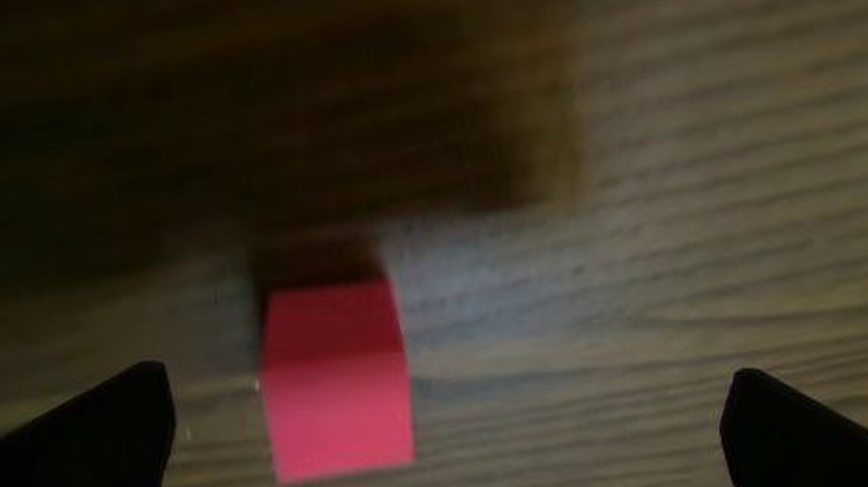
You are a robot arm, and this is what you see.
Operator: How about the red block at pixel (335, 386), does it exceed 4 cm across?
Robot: No.
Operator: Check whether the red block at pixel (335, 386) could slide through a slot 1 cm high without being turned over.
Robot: No.
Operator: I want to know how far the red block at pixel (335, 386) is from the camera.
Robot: About 10.4 cm.
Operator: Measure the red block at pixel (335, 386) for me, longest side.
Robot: About 3.5 cm.
